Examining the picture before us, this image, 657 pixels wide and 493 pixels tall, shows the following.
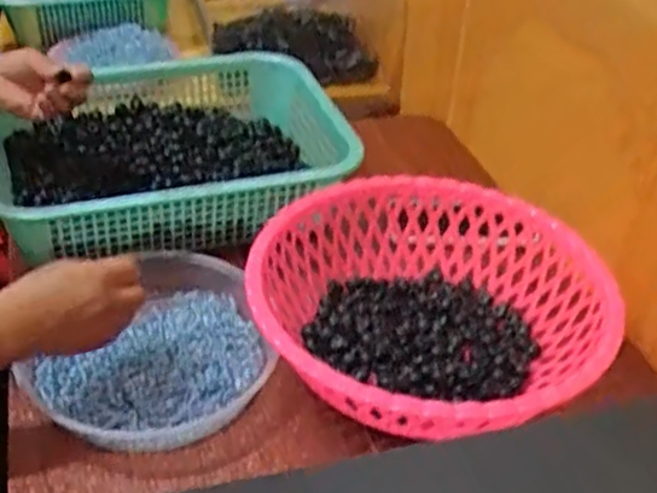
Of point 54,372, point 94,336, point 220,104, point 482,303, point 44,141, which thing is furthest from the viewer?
point 220,104

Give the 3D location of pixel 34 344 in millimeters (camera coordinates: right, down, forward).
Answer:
(-223, 75, 619)

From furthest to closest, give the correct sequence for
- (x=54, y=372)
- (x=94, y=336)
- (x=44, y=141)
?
(x=44, y=141), (x=54, y=372), (x=94, y=336)

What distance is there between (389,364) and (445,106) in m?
0.54

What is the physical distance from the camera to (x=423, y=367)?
0.73 m

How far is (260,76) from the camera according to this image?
1068 mm

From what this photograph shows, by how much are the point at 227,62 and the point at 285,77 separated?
7.8 centimetres

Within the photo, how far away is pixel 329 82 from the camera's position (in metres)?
1.32

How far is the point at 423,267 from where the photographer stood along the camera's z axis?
0.84 m

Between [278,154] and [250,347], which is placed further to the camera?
[278,154]

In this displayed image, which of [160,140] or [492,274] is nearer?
[492,274]

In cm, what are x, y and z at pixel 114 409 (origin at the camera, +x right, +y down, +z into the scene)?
(-18.0, 13.6, 68.8)

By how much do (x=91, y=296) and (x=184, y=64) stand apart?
0.50m

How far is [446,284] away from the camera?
2.735 feet

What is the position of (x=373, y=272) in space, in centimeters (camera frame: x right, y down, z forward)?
(4.6, 2.6, 83.9)

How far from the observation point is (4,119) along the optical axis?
0.95 metres

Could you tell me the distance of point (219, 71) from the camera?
3.457ft

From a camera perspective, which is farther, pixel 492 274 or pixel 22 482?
pixel 492 274

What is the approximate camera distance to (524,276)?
80.4 centimetres

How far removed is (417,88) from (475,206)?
17.25 inches

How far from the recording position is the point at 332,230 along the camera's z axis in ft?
2.70

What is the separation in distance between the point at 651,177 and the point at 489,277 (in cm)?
17.3

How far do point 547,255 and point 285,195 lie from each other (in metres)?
0.26
